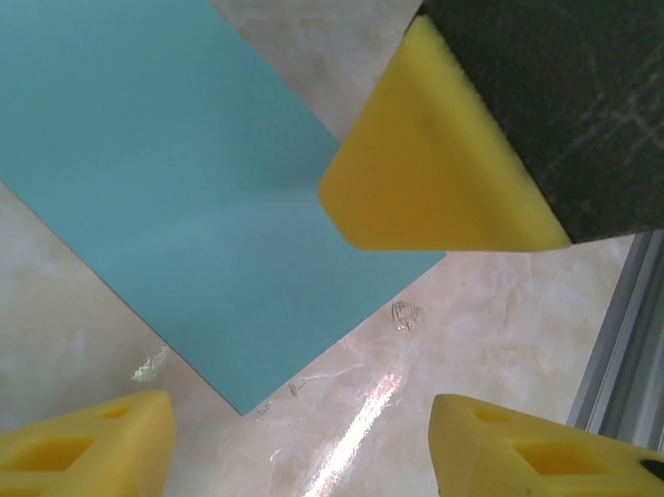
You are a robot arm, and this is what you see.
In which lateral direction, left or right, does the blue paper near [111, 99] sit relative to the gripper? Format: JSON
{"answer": "left"}

